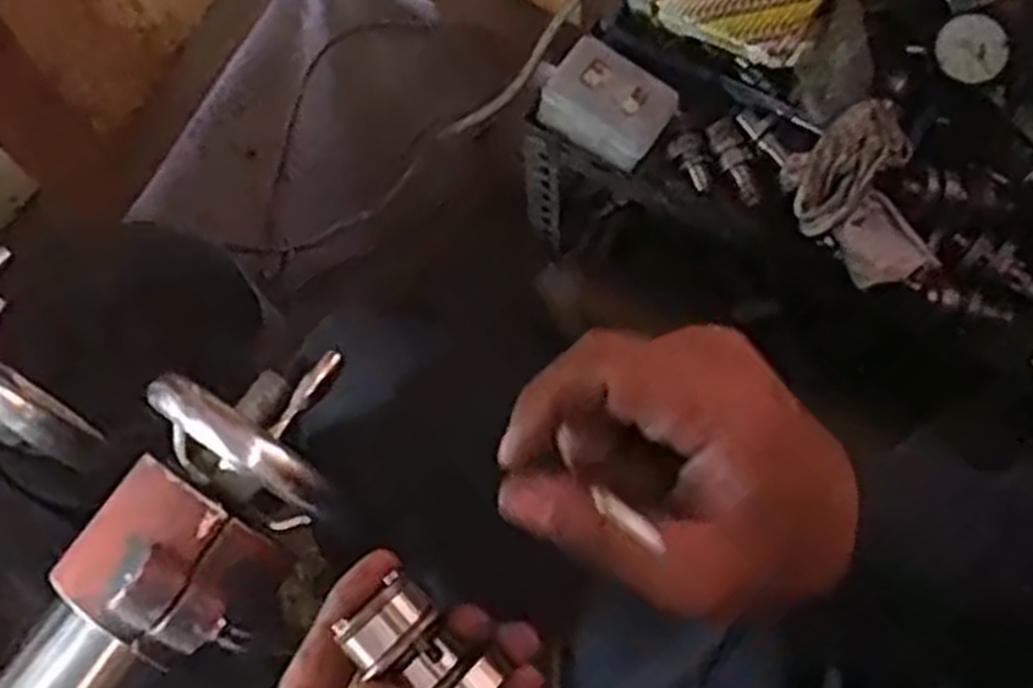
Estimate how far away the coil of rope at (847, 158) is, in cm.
67.9
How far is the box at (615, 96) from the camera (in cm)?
72.3
